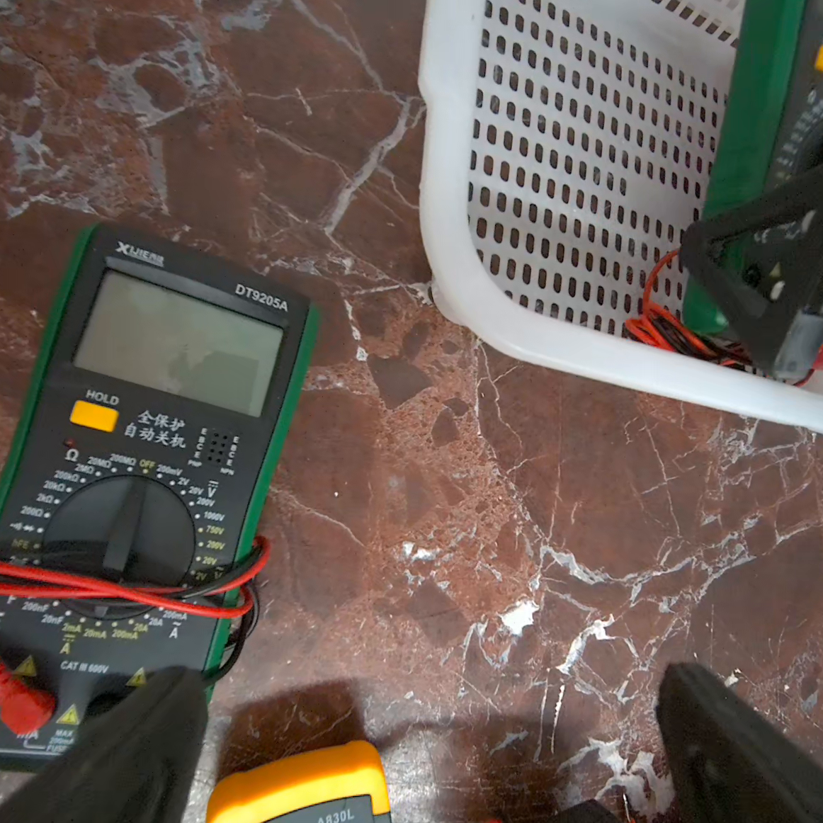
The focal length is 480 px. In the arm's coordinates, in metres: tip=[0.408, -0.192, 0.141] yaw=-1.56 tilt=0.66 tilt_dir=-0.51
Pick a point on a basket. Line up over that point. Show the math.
Basket: pixel (562, 181)
Going straight down, the gripper lands at: (328, 566)
Gap right in the picture ~ 0.122 m
Gap up in the picture ~ 0.186 m
Picture right, in the arm's axes = (cos(yaw), sin(yaw)) = (cos(-1.56), sin(-1.56)) = (0.011, -1.000)
Picture up, in the arm's axes = (-sin(yaw), cos(yaw)) = (1.000, 0.011)
Move = gap right * picture right + gap up * picture up = 0.122 * (0.011, -1.000) + 0.186 * (1.000, 0.011) = (0.187, -0.120) m
Goal = tip + move = (0.408, -0.192) + (0.187, -0.120) = (0.595, -0.312) m
Distance to move = sqrt(0.187**2 + (-0.120)**2) = 0.222 m
Lined up before the move (within 0.02 m)? 0.222 >= 0.02, so no
